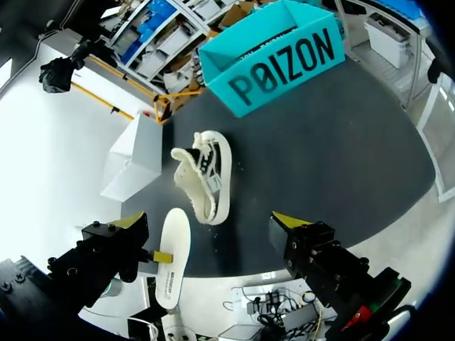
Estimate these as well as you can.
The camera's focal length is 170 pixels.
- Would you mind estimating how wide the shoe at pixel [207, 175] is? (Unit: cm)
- 14.2 centimetres.
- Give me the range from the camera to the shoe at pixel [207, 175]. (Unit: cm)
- 37.2 centimetres.
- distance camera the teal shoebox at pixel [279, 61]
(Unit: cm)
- 32.1 centimetres.
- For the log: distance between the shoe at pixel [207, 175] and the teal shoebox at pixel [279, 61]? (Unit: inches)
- 12.7 inches.
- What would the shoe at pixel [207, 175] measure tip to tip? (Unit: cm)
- 23.8 centimetres.
